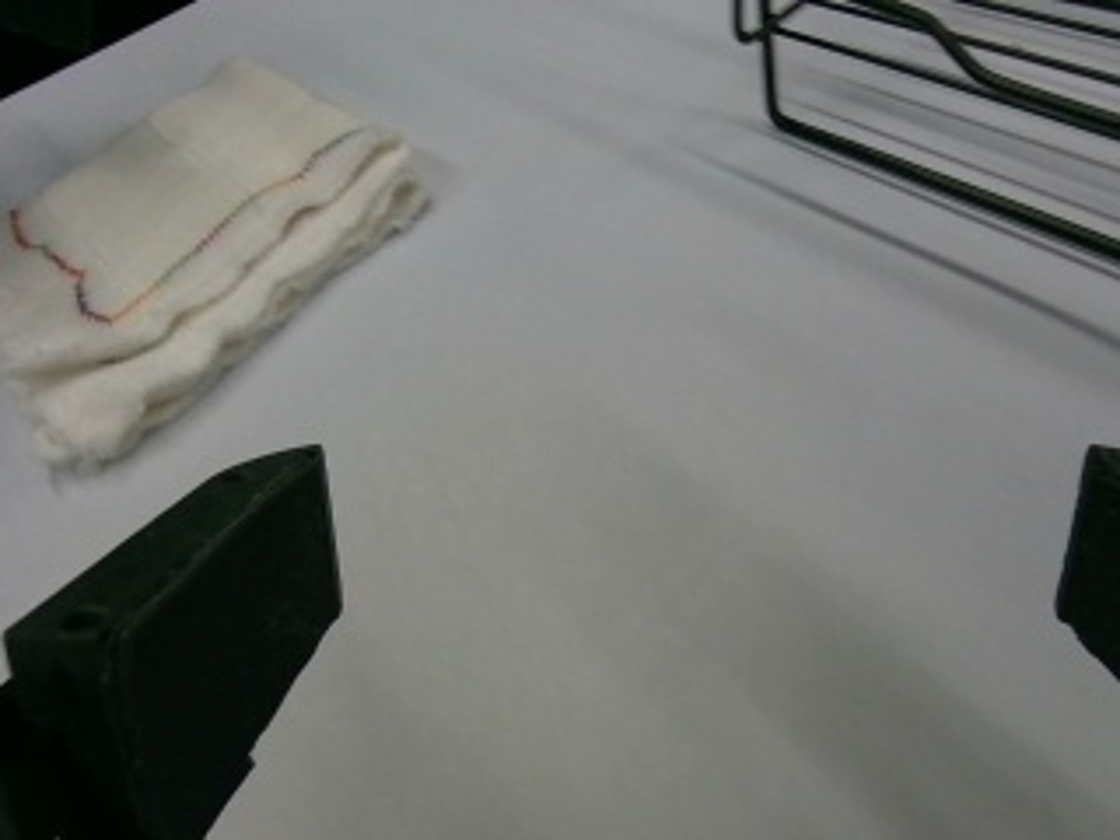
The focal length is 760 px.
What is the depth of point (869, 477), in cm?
16.8
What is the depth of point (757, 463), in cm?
17.6
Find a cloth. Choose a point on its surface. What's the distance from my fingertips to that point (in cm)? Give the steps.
Where the fingertips would meet: at (685, 464), depth ≈ 11.2 cm
Cloth: at (117, 288), depth ≈ 24.6 cm
Forward = object depth - fingertip depth = 24.6 - 11.2 = 13.4 cm
Right of the fingertips ≈ -17.4 cm
Down from the fingertips ≈ -4.9 cm
Distance = sqrt(forward^2 + right^2 + down^2) = sqrt(13.4^2 + (-17.4)^2 + (-4.9)^2) = 22.5 cm
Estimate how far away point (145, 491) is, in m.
0.207
